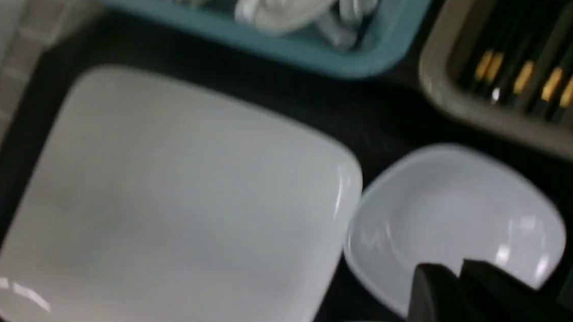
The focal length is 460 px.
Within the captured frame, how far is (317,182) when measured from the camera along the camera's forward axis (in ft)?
1.087

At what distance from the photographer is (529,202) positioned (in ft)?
0.994

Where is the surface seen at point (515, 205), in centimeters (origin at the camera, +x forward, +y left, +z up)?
(30.6, -15.0, -3.0)

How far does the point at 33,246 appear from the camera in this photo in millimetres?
354

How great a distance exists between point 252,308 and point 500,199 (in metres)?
0.189

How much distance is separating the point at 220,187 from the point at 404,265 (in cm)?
14.3

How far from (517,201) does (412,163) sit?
72mm

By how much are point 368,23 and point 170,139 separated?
167 mm

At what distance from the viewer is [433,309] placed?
88 millimetres

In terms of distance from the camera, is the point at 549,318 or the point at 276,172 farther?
the point at 276,172

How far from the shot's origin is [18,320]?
13.74 inches

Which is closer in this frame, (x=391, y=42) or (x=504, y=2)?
(x=391, y=42)

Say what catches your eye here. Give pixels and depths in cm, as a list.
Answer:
- plate (176, 205): 34.8 cm
- dish (452, 210): 31.6 cm

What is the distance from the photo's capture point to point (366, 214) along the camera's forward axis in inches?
12.35

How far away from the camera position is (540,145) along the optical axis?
243mm

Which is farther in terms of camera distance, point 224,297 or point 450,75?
point 224,297

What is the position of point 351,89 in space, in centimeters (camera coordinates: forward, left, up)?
(33.6, -4.6, 5.1)

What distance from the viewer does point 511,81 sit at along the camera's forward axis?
30.3 cm
